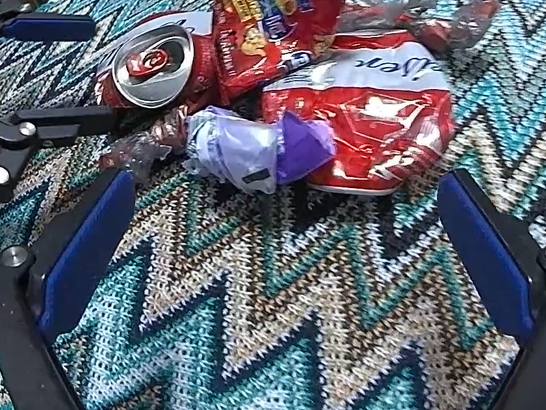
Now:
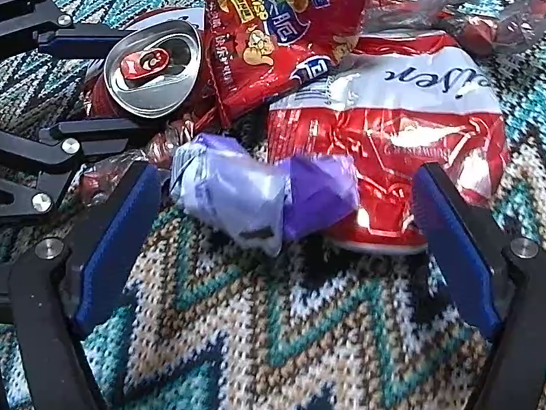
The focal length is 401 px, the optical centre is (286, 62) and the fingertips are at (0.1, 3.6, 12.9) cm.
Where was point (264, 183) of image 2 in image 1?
[263, 135]
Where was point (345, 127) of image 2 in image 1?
[324, 102]
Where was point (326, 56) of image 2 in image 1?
[308, 50]
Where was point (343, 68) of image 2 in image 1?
[322, 59]
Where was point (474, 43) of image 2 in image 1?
[431, 41]
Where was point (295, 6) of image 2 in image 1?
[285, 10]
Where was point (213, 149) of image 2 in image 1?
[220, 115]
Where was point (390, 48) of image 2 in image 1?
[361, 43]
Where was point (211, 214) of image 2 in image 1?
[220, 164]
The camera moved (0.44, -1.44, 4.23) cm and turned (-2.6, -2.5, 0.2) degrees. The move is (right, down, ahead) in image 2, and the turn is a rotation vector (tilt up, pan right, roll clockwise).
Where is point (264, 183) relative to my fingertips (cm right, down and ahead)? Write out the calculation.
In image 1: (263, 135)
Lens distortion: small
With the camera's turn undone = (263, 135) rotated by (2.6, 2.5, -0.2) degrees = (281, 116)
Parallax in y = 116 - 183 = -67 px
Pixels from centre = 116 - 62 = 54 px
Depth = (focal length * move down - pixels from centre * move ahead) / parallax = (401 * (-1.44) - 54 * 4.23) / (-67) = (-577.44 - 228.42) / (-67) = -805.86 / (-67) = 12.0 cm
Right of the camera = (x - centre x) * depth / focal length = (264 - 286) * 12.0 / 401 = -0.7 cm
Down from the camera = (y - centre y) * depth / focal length = (183 - 62) * 12.0 / 401 = 3.6 cm
Offset = (right, down, depth) - fingertips = (-0.7, 3.6, 12.0) - (0.1, 3.6, 12.9) = (-0.8, 0.0, -0.9) cm
Between the fingers? yes
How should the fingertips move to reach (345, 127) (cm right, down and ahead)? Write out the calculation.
In image 1: (324, 102)
Lens distortion: small
With the camera's turn undone = (324, 102) rotated by (2.6, 2.5, -0.2) degrees = (342, 84)
Parallax in y = 84 - 127 = -43 px
Pixels from centre = 84 - 62 = 22 px
Depth = (focal length * move down - pixels from centre * move ahead) / parallax = (401 * (-1.44) - 22 * 4.23) / (-43) = (-577.44 - 93.06) / (-43) = -670.5 / (-43) = 15.6 cm
Right of the camera = (x - centre x) * depth / focal length = (345 - 286) * 15.6 / 401 = 2.3 cm
Down from the camera = (y - centre y) * depth / focal length = (127 - 62) * 15.6 / 401 = 2.5 cm
Offset = (right, down, depth) - fingertips = (2.3, 2.5, 15.6) - (0.1, 3.6, 12.9) = (2.2, -1.1, 2.7) cm
Between the fingers? no
